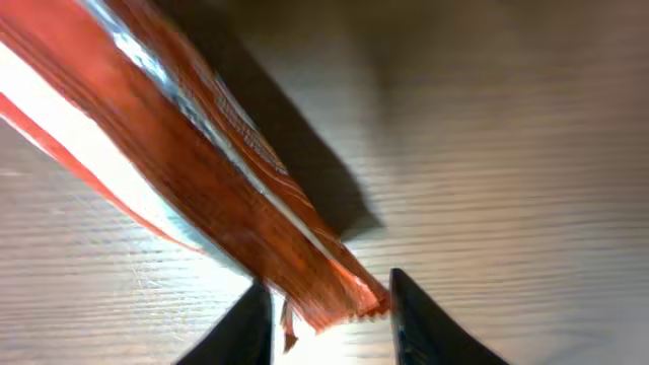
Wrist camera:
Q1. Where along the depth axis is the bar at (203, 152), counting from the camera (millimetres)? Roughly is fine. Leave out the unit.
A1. 91

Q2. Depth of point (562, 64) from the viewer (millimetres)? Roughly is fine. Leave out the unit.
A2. 106

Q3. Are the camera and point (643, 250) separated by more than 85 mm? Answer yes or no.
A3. Yes.

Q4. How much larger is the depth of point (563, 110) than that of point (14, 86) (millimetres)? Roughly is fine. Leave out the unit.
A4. 39

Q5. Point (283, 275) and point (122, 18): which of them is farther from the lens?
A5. point (283, 275)

